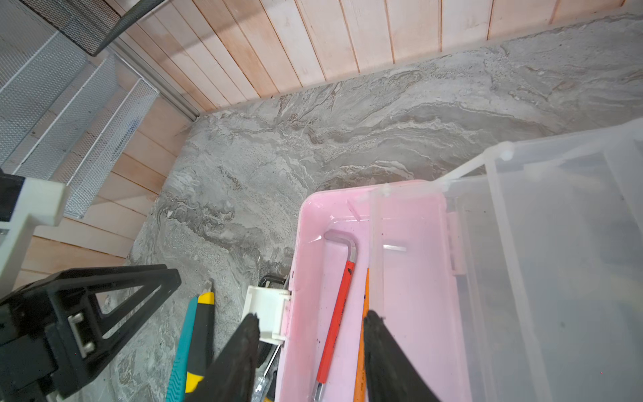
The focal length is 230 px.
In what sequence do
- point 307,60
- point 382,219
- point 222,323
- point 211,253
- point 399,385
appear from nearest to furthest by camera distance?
1. point 399,385
2. point 382,219
3. point 222,323
4. point 211,253
5. point 307,60

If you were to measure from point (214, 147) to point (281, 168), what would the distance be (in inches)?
9.93

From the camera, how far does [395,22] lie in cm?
38.0

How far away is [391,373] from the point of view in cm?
6.4

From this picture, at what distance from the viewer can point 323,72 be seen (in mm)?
498

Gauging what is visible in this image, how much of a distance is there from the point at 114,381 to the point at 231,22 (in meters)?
0.682

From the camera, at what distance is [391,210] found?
0.216 m

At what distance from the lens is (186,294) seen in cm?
41.4

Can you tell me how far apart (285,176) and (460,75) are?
1.023ft

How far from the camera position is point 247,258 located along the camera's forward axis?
0.380 metres

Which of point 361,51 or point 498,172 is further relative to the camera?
point 361,51

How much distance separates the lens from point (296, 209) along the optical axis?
37.5cm

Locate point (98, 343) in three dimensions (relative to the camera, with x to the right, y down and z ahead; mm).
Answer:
(-145, 96, 157)

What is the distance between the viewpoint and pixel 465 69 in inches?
13.15

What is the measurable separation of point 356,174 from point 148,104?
0.547 metres

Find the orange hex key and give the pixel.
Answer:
(360, 365)

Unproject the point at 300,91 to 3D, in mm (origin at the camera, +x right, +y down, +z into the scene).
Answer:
(-12, -223, 508)

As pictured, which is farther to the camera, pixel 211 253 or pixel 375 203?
pixel 211 253
